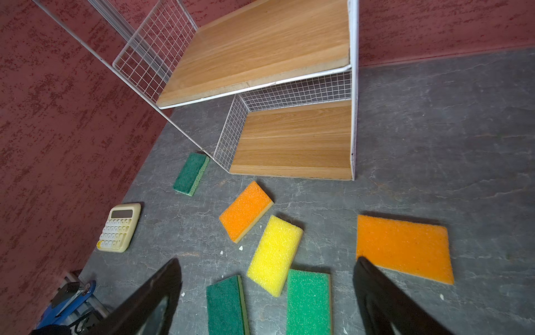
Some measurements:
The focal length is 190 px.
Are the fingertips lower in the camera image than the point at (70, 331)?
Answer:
No.
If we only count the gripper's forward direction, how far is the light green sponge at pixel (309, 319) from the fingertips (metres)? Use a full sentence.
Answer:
The approach depth from the fingertips to the light green sponge at pixel (309, 319) is about 0.093 m.
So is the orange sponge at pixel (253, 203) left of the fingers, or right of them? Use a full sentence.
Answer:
To reach the orange sponge at pixel (253, 203), the hand has to go left.
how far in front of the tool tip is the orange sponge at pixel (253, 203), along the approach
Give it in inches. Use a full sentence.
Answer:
Along the gripper's pointing direction, the orange sponge at pixel (253, 203) lies ahead of the fingertips by 10.6 in.
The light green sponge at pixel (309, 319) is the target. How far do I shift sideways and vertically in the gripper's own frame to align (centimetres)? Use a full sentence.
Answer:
To line the gripper up with the light green sponge at pixel (309, 319) in its own frame, it should move 7.1 cm right and 24.0 cm down.
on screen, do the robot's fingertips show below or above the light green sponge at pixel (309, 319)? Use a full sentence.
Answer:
In the picture, the robot's fingertips are above the light green sponge at pixel (309, 319).
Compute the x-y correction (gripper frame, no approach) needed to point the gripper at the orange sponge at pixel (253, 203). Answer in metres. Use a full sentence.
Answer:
To center the orange sponge at pixel (253, 203) on the tool axis, the gripper moves 0.019 m left and 0.172 m down.
